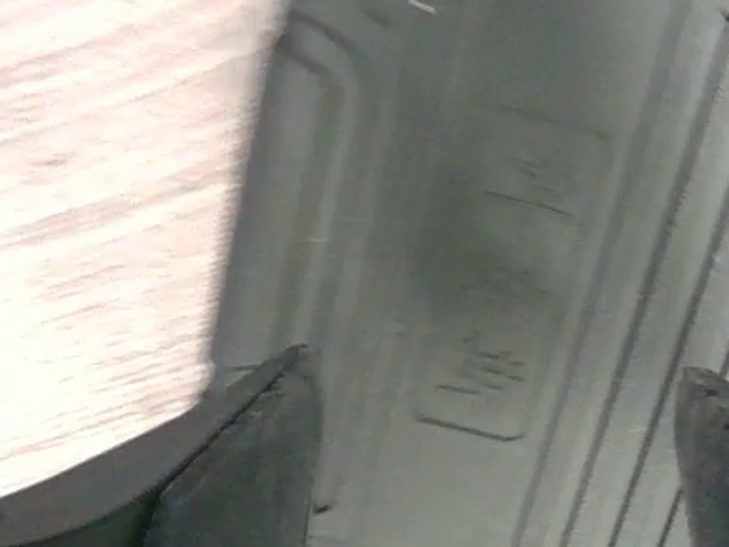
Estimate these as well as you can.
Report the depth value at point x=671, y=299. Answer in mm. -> 184 millimeters
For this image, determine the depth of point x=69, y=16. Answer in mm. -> 263 millimeters
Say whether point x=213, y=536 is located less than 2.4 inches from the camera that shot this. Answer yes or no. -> No
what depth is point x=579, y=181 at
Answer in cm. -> 18.2 centimeters
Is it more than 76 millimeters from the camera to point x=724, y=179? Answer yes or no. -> Yes
